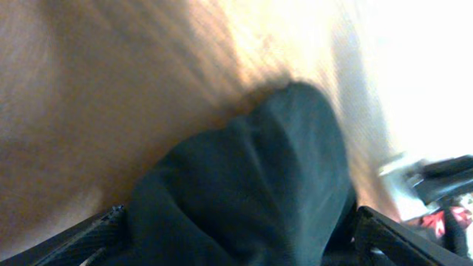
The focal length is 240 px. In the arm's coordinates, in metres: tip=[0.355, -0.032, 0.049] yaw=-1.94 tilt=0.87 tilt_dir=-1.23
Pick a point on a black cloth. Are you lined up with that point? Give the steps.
Black cloth: pixel (259, 193)
Spot straight below the gripper: (210, 209)
Error right in the image ≈ 0.023 m
Error up in the image ≈ 0.006 m
Image right, in the arm's axes = (cos(yaw), sin(yaw)) = (cos(-1.94), sin(-1.94)) = (-0.361, -0.933)
Image up, in the arm's axes = (-sin(yaw), cos(yaw)) = (0.933, -0.361)
Move = error right × image right + error up × image up = 0.023 × (-0.361, -0.933) + 0.006 × (0.933, -0.361) = (-0.003, -0.024) m
Goal = tip + move = (0.355, -0.032) + (-0.003, -0.024) = (0.352, -0.056) m
Distance to move = √((-0.003)² + (-0.024)²) = 0.024 m
Lined up (within 0.02 m)? 0.024 ≥ 0.02, so no
